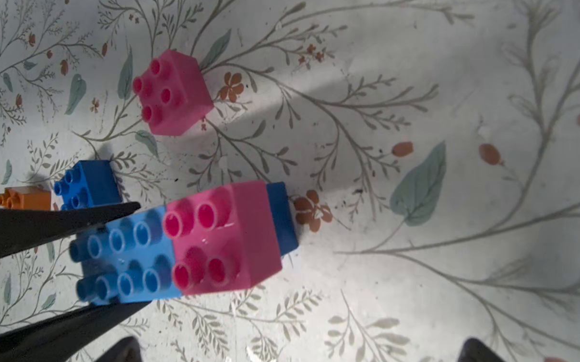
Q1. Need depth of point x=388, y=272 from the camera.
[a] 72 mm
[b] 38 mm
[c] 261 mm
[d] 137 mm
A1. [d]

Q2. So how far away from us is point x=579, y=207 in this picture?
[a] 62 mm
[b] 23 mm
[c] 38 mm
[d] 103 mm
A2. [d]

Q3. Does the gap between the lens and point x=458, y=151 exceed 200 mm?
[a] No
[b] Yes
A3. [a]

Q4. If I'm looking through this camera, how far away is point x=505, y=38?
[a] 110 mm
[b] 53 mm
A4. [a]

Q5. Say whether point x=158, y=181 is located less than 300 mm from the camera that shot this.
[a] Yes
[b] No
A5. [a]

